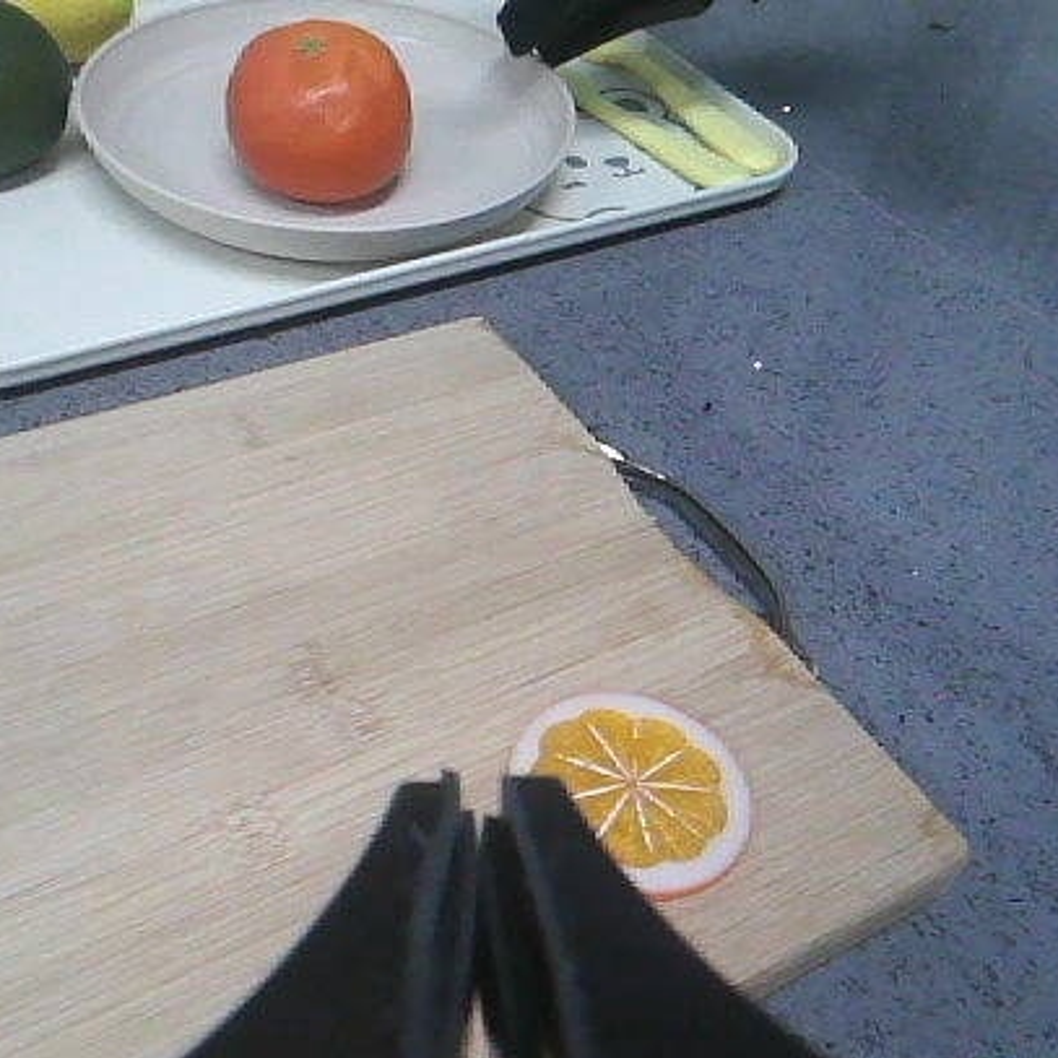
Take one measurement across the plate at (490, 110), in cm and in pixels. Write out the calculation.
Actual size ≈ 19.5 cm
Opposite edges: (81, 131), (573, 131)
Size in the image = 573 − 81 = 492 px
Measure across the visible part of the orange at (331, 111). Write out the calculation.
Actual size ≈ 6.9 cm
Opposite edges: (227, 111), (412, 111)
Size in the image = 412 − 227 = 185 px
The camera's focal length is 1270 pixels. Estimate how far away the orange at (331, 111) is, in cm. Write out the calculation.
Distance from the camera = focal length × actual size ÷ size in the image = 1270 × 6.9 ÷ 185 = 47.4 cm
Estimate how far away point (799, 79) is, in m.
0.631
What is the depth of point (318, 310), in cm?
46.8
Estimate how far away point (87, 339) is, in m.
0.437
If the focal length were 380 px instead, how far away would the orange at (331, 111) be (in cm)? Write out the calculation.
Distance from the camera = focal length × actual size ÷ size in the image = 380 × 6.9 ÷ 185 = 14.2 cm
